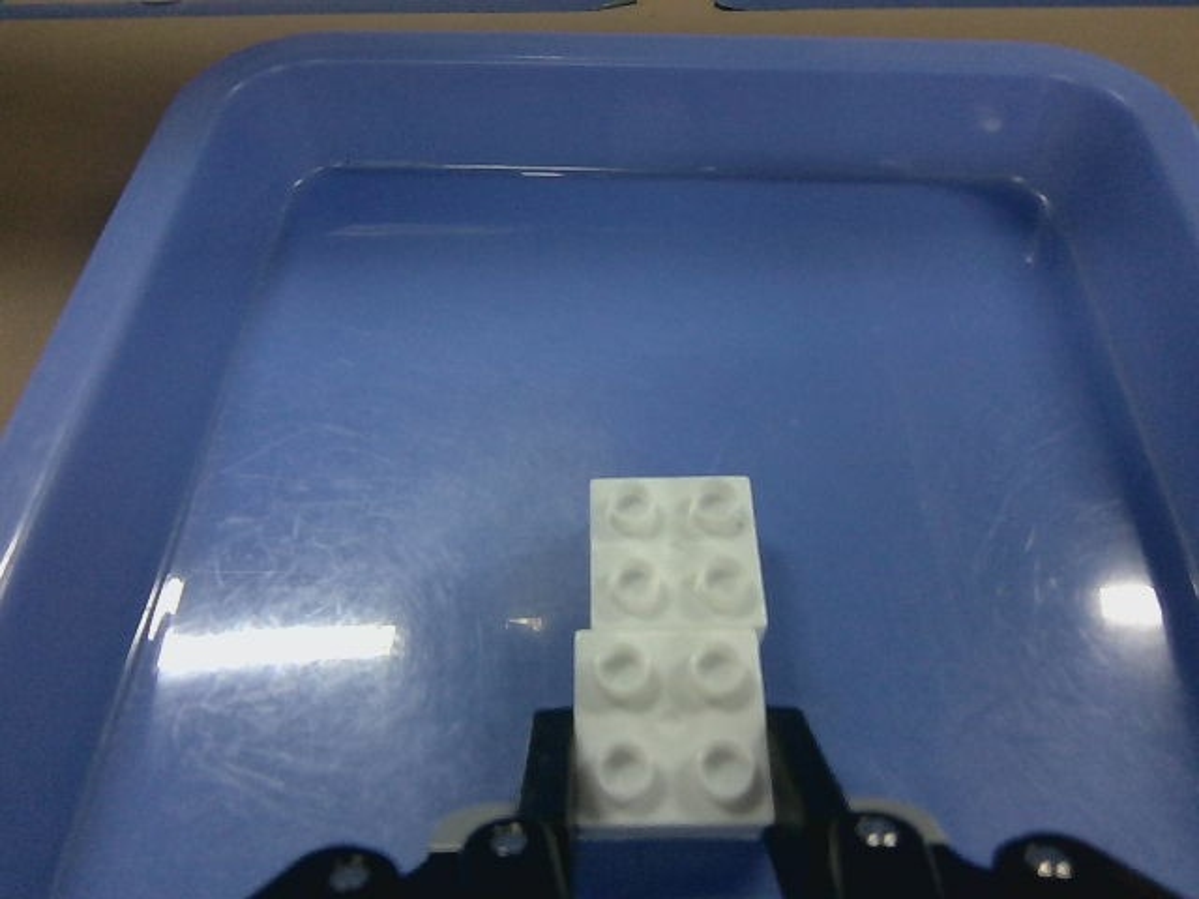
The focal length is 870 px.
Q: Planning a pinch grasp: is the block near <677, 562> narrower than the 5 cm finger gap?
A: yes
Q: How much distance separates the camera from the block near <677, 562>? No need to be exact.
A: It's roughly 16 cm from the lens.
